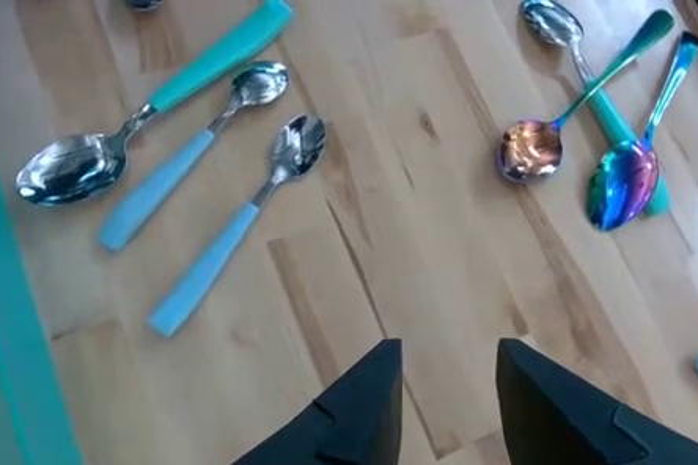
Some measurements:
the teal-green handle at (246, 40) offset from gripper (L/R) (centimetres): left 11.7
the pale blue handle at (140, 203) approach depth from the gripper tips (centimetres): 18.7
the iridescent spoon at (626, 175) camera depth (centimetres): 35.3
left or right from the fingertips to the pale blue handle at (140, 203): left
